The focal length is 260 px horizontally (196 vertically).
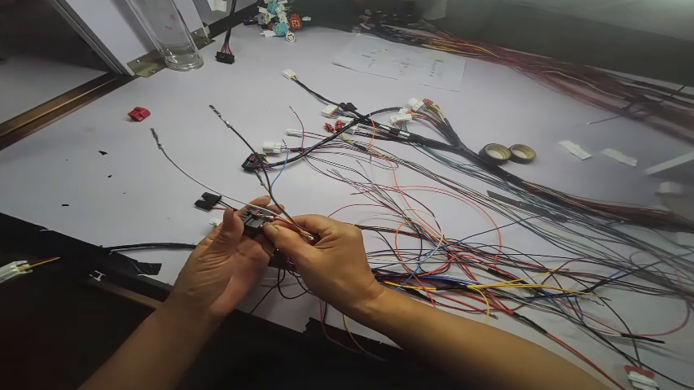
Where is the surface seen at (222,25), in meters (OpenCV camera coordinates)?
(-0.309, -0.557, 0.581)

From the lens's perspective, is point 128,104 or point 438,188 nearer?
point 438,188

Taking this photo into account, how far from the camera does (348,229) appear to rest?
0.228 metres

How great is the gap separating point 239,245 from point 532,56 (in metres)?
0.884

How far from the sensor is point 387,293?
22.5cm

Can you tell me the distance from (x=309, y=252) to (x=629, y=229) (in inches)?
18.99

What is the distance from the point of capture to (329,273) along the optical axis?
0.698ft

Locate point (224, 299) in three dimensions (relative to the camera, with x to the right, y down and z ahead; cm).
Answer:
(-10.7, 12.0, 23.9)

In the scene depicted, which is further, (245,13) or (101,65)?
(245,13)

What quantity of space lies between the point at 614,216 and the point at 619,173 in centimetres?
13.1

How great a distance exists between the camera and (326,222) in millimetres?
232

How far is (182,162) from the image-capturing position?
383 millimetres

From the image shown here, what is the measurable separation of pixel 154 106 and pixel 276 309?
471 millimetres

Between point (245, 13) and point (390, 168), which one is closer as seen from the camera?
point (390, 168)

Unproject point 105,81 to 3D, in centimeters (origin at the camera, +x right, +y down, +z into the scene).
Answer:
(-45.7, -28.6, 46.0)

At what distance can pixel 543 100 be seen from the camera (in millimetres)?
528

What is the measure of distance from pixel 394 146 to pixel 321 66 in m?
0.331

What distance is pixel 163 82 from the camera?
0.466 metres

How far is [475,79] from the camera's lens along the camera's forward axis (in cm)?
55.5

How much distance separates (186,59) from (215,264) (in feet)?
1.865

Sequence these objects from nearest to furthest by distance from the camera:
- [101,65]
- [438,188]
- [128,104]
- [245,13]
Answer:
1. [438,188]
2. [128,104]
3. [101,65]
4. [245,13]

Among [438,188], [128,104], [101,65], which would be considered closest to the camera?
[438,188]

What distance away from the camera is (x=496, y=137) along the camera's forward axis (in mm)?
447
